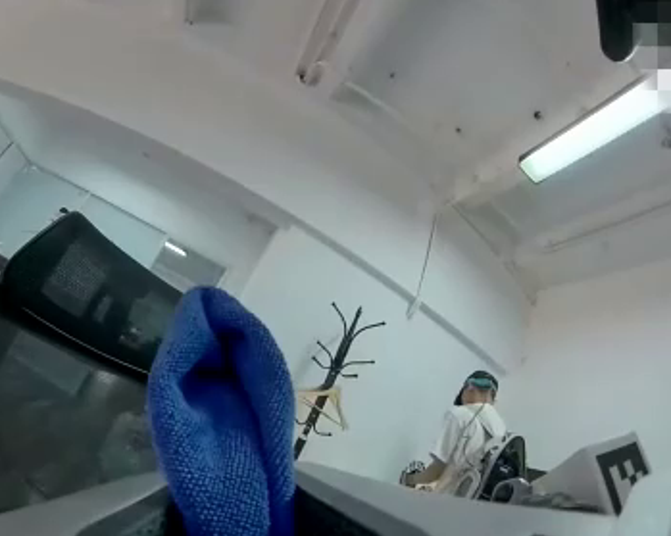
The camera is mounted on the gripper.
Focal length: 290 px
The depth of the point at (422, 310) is 7 ft.
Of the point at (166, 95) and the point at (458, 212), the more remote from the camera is the point at (458, 212).
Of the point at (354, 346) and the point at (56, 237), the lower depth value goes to the point at (56, 237).
